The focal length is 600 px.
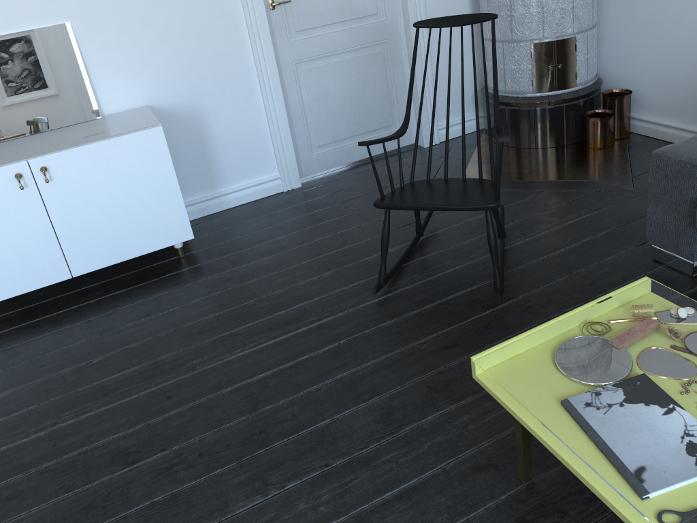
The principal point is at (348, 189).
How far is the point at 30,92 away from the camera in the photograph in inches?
121

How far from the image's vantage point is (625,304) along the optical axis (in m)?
10.9

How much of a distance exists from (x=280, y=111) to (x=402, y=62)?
0.92 metres

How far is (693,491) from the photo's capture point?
29.8 ft

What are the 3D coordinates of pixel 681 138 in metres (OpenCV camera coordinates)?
(1.94, -0.30, 3.50)

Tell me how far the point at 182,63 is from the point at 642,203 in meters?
2.53

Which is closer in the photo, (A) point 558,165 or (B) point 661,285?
(A) point 558,165

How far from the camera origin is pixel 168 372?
230 cm

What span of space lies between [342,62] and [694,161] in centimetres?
221

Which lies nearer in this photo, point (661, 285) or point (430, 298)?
point (430, 298)

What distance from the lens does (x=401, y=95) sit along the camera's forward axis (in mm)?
4055

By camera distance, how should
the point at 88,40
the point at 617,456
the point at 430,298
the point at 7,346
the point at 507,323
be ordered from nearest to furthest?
the point at 507,323 → the point at 430,298 → the point at 7,346 → the point at 88,40 → the point at 617,456

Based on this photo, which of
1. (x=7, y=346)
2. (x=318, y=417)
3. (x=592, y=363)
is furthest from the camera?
(x=592, y=363)

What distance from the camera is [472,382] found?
1989 millimetres

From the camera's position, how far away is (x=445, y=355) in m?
2.13

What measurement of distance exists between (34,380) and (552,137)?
121 inches

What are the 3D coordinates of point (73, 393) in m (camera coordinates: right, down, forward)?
(-1.04, 0.77, 2.27)

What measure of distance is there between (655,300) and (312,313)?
1021 cm

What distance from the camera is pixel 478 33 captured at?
410 centimetres

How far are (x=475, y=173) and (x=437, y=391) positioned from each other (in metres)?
1.85

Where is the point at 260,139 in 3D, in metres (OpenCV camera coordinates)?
(-0.54, -0.31, 3.68)

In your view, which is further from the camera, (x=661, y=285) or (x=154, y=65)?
(x=661, y=285)

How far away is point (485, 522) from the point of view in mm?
1521
